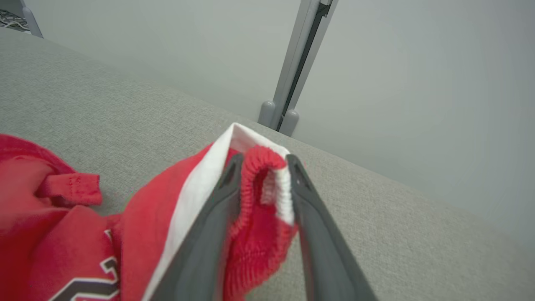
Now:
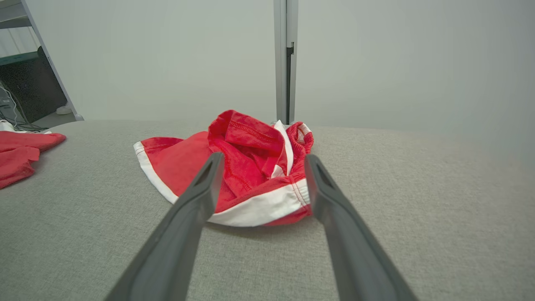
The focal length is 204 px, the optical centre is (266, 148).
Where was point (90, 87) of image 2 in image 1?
out of view
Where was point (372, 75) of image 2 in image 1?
[418, 89]
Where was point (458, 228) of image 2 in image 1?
out of view
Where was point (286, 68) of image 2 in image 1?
[306, 34]
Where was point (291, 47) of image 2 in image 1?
[326, 6]
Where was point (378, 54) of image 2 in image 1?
[441, 65]
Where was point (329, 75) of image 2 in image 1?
[362, 67]
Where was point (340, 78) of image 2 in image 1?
[374, 77]
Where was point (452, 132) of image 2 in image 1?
[469, 189]
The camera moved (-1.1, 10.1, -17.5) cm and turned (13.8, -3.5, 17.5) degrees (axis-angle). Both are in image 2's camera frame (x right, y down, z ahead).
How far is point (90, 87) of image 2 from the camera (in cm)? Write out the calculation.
In image 1: out of view, so can't triangulate
Depth ≈ 83.8 cm
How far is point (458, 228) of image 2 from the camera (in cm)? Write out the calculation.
In image 1: out of view, so can't triangulate
Depth ≈ 19.8 cm
